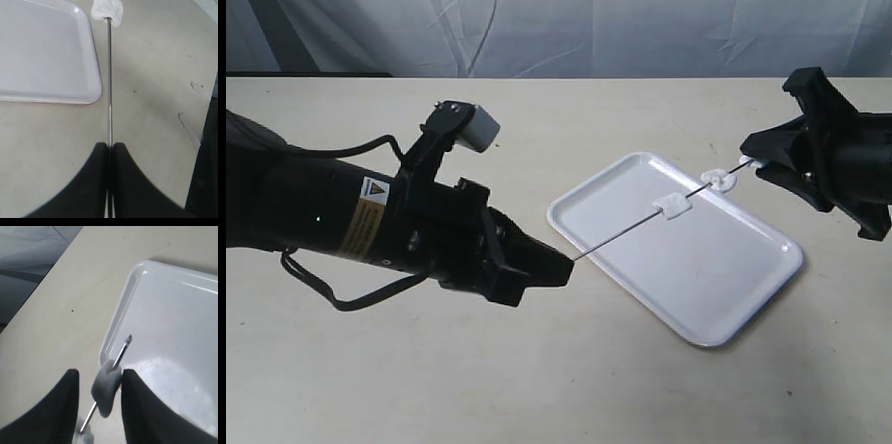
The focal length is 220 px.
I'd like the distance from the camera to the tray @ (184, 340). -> 27.7 cm.
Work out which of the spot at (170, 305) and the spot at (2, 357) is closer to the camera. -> The spot at (170, 305).
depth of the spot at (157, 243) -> 33.1 cm.
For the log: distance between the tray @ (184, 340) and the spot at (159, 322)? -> 4.5 cm.
